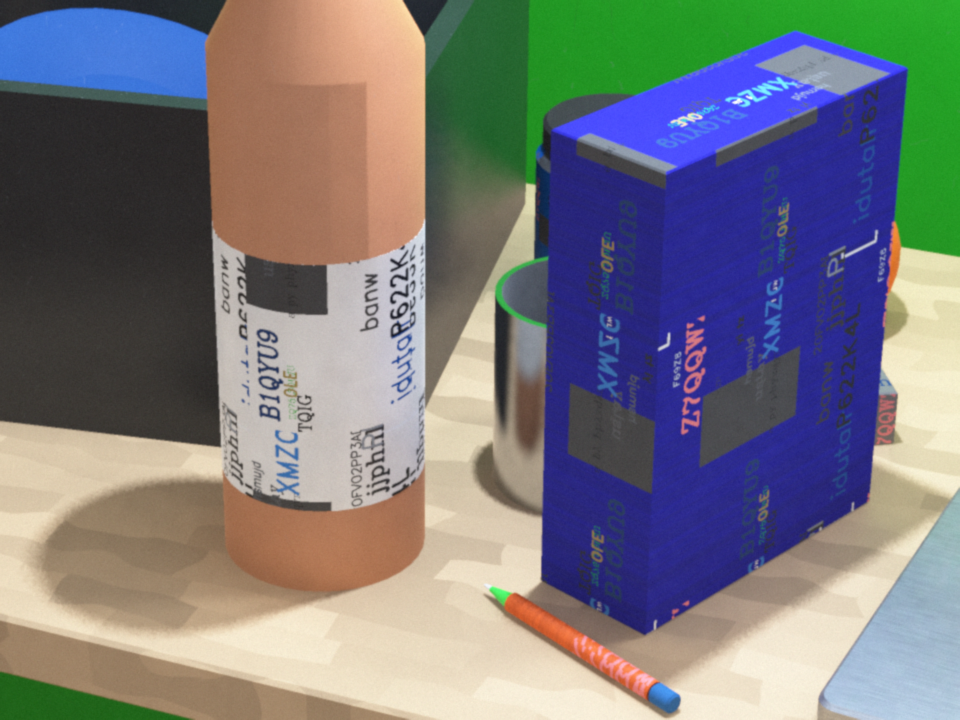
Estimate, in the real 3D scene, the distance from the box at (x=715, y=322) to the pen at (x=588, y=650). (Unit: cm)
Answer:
Around 14.4 centimeters
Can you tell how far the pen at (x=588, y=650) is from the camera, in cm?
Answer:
Around 110.2 centimeters
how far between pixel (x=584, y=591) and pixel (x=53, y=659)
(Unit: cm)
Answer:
Around 22.5 centimeters
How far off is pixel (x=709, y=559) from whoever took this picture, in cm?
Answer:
Around 114.0 centimeters
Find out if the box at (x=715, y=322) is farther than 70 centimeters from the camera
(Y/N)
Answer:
Y
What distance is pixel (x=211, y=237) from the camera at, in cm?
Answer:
Around 121.0 centimeters
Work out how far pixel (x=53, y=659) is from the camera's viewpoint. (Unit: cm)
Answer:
Around 113.3 centimeters
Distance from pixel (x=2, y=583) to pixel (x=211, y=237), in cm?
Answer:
Around 18.1 centimeters
